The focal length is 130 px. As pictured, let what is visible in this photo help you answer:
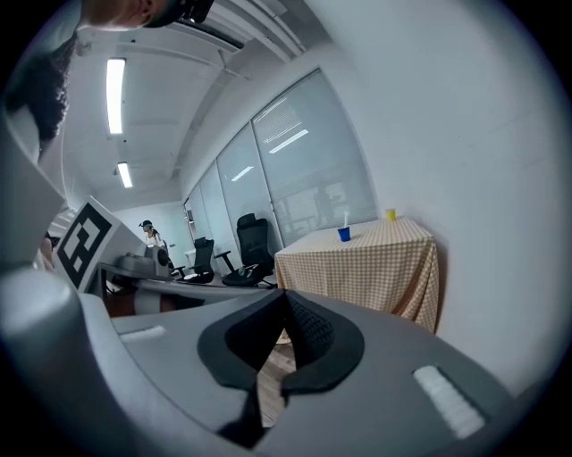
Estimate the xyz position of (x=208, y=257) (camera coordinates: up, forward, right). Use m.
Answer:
(-0.518, 1.959, -1.234)

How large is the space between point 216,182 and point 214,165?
1.125ft

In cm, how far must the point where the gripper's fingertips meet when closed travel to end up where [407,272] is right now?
61.9

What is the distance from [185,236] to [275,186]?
4196 mm

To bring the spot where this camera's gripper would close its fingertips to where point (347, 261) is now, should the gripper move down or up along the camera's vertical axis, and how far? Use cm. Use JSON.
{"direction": "down", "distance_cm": 11.6}

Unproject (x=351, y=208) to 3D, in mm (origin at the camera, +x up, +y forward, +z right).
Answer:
(145, 1095, 568)

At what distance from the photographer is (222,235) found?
8.503 feet

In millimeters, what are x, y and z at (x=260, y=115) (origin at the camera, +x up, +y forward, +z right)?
(1423, 1452, -329)

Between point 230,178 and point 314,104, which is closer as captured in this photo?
point 314,104

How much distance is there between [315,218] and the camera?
1.32m

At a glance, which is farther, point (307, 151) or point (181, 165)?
point (181, 165)

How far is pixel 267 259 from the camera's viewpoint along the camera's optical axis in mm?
1573

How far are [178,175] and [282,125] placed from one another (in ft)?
16.01

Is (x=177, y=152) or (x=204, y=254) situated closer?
(x=204, y=254)

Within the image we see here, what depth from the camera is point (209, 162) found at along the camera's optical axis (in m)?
2.39

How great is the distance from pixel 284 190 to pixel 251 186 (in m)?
0.57

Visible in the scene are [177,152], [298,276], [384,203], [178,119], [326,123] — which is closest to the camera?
[298,276]

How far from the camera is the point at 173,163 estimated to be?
323.7 centimetres

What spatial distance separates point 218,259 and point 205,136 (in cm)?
279.9

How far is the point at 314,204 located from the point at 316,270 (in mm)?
769

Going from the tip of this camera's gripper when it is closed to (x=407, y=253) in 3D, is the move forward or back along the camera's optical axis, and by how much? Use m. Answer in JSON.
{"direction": "forward", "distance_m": 0.316}

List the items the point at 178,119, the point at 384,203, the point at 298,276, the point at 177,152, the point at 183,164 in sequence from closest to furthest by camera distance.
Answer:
the point at 298,276, the point at 384,203, the point at 178,119, the point at 177,152, the point at 183,164

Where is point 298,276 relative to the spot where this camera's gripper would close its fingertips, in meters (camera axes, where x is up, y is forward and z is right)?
(-0.243, 0.643, 0.082)

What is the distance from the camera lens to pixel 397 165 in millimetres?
781

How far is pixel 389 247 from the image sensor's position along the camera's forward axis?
1.519 ft

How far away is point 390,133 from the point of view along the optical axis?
29.26 inches

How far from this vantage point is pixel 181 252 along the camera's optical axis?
3.73 meters
